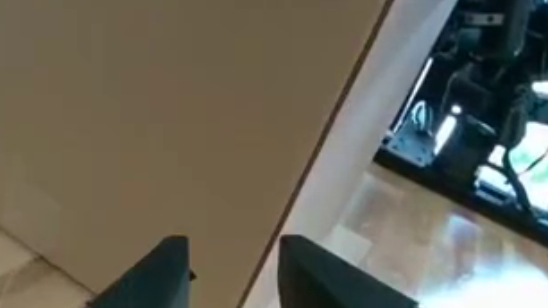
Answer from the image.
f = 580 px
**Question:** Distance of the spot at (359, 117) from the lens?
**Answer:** 10.9 in.

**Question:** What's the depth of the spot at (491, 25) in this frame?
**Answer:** 22.3 in.

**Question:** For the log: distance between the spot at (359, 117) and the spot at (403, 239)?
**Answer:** 12.0 in.

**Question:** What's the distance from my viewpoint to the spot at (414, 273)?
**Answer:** 19.7 in.

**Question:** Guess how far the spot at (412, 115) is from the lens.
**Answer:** 29.6 in.

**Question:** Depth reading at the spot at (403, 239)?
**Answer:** 21.8 in.

